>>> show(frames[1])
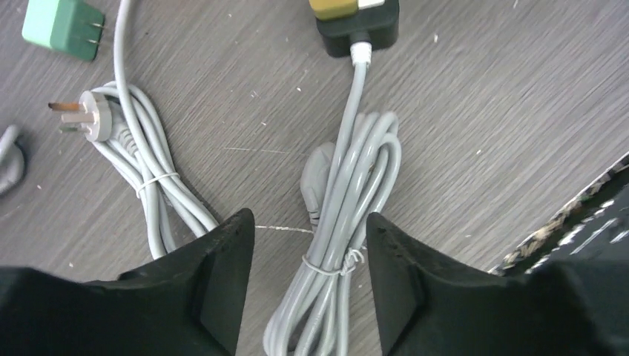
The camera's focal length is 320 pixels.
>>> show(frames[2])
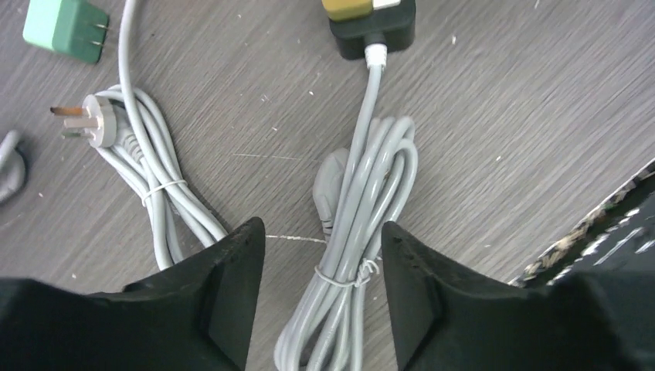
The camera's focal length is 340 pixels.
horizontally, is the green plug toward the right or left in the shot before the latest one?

left

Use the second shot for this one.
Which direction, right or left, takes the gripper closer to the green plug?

left

